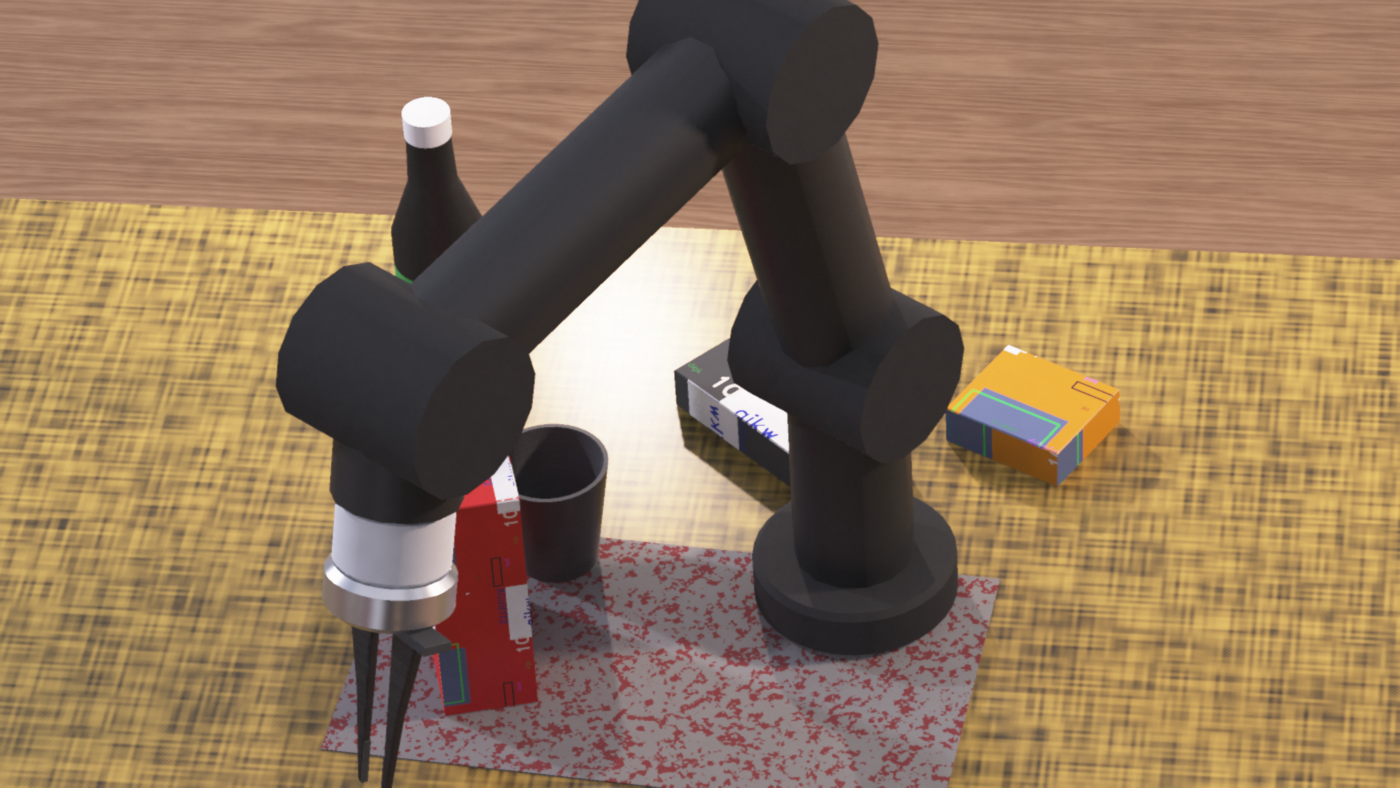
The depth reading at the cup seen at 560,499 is 11.7 feet.
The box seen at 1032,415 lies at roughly 12.0 feet from the camera.
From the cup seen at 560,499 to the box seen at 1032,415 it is 1.1 feet.
